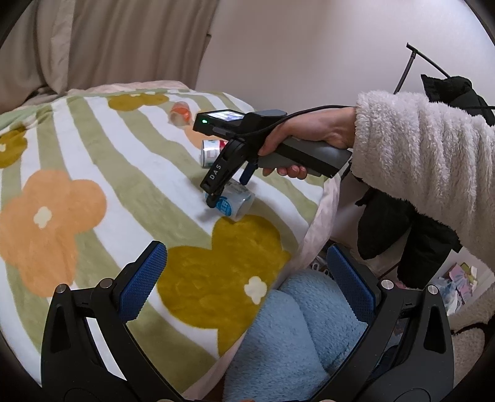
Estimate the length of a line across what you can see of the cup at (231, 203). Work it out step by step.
Real size ≈ 6.2 cm
Endpoints: (224, 215), (244, 186)
Apparent size = √((244 - 224)² + (215 - 186)²) = 35 px
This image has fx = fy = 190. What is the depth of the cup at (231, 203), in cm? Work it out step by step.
Distance from the camera = focal length × real size / apparent size = 190 × 6.2 / 35 = 33.7 cm
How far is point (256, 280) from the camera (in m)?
0.29
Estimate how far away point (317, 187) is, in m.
0.53
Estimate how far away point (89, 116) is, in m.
0.41
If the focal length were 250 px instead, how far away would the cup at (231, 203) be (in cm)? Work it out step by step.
Distance from the camera = focal length × real size / apparent size = 250 × 6.2 / 35 = 44.3 cm
